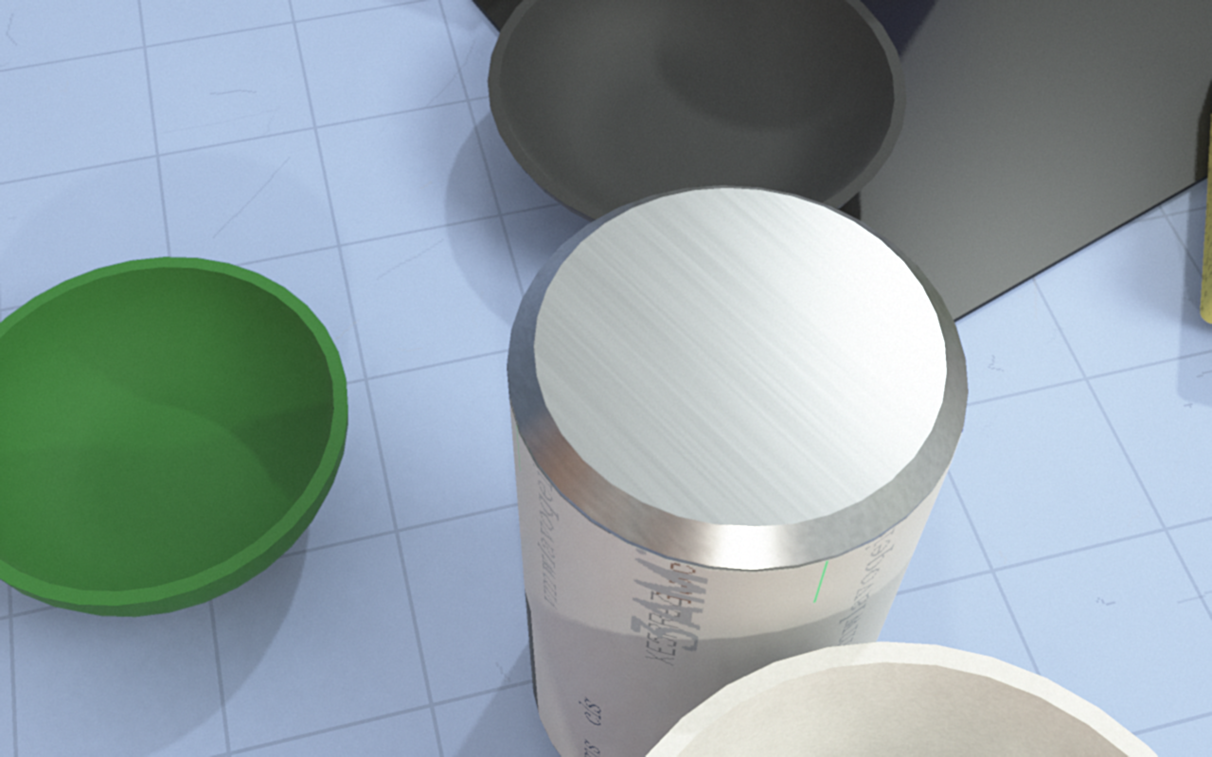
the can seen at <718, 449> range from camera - 20 cm
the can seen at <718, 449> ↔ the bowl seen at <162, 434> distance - 18 cm
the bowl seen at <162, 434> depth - 33 cm
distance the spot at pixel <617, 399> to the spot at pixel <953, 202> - 20 cm
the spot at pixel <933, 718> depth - 21 cm
